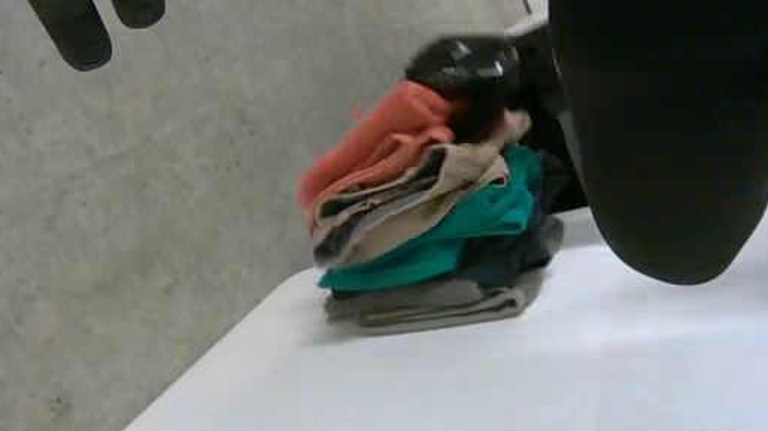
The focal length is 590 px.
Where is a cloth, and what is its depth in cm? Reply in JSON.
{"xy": [489, 212], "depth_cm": 52.8}
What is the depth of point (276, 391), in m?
0.617
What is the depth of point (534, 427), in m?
0.400
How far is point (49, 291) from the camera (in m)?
0.676
